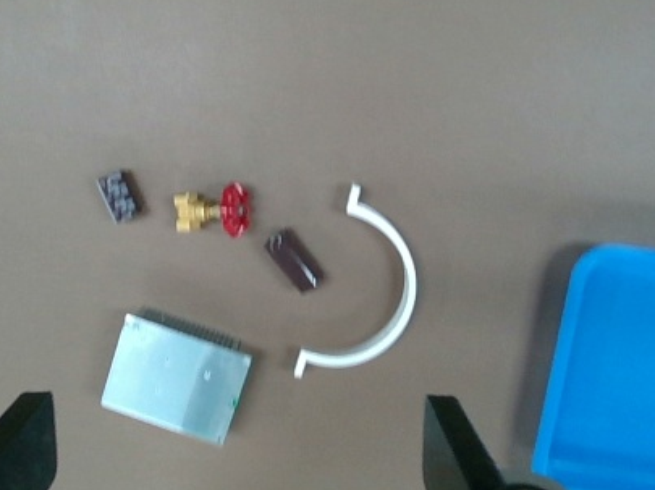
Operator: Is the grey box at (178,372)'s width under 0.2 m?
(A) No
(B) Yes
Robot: (B)
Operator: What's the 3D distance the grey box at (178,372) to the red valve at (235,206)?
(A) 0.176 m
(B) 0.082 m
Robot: (A)
